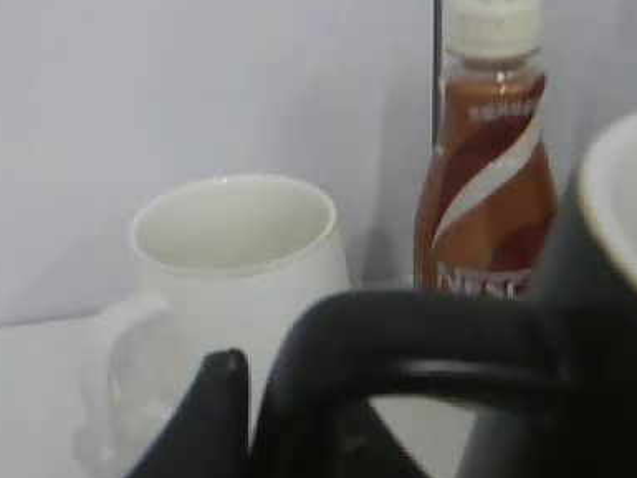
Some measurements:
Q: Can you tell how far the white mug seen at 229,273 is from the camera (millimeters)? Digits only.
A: 281
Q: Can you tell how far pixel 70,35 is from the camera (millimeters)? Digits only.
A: 353
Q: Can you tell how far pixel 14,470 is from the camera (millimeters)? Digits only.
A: 321
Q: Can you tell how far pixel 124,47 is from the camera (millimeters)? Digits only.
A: 360
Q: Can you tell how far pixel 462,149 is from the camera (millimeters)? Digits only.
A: 309
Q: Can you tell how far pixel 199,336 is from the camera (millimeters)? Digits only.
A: 289
